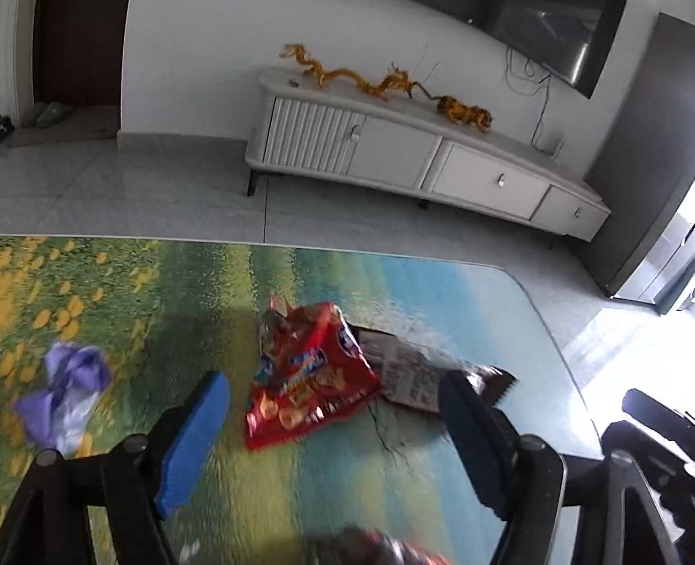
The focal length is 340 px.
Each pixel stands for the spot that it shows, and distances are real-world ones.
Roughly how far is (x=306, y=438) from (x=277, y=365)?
0.160ft

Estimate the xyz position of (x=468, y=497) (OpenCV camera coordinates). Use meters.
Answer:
(0.076, 0.133, 0.170)

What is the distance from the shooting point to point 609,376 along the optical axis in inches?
41.40

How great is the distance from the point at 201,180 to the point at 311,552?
1.256m

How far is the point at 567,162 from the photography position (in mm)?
1569

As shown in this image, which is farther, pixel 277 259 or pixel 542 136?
pixel 542 136

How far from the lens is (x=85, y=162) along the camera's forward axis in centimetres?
104.9

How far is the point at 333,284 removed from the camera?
0.875ft

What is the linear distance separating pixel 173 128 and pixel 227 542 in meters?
1.451

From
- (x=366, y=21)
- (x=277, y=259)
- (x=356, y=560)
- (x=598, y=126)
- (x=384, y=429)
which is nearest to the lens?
(x=356, y=560)

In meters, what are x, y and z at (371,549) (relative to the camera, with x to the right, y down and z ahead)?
(0.012, 0.122, 0.120)

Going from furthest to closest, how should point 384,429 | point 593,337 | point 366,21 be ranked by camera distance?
1. point 593,337
2. point 366,21
3. point 384,429

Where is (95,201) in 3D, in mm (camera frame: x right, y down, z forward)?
(-865, -282, 911)

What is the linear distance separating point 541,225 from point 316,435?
1657mm

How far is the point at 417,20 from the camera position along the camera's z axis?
98.3 cm

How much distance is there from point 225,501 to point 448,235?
1.346 meters

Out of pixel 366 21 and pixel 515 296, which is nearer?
pixel 515 296

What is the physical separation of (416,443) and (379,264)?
0.159m

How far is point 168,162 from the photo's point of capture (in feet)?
3.852

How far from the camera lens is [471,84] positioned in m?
1.211

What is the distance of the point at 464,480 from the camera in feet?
0.586

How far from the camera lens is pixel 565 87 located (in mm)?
1226

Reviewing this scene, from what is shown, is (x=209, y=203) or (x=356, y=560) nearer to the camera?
(x=356, y=560)
